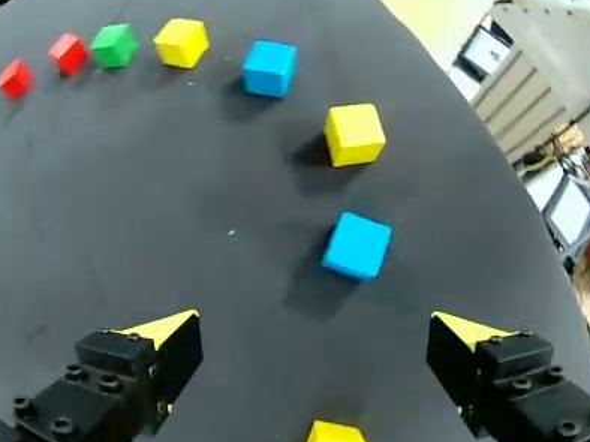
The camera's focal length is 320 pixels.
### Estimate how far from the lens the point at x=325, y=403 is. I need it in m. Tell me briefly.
About 0.179 m from the camera.

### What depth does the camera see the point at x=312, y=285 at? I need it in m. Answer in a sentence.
It's about 0.198 m away.

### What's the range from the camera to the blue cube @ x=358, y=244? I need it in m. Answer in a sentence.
I'd say 0.173 m.

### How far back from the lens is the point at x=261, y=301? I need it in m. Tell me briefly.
0.195 m from the camera.

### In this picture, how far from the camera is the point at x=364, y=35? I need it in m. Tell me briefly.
Approximately 0.250 m.

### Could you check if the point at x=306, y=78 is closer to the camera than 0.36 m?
yep

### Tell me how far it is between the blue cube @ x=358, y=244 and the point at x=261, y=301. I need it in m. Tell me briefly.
Roughly 0.072 m.

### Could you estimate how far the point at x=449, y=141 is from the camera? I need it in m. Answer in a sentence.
The camera is 0.223 m from the point at x=449, y=141.

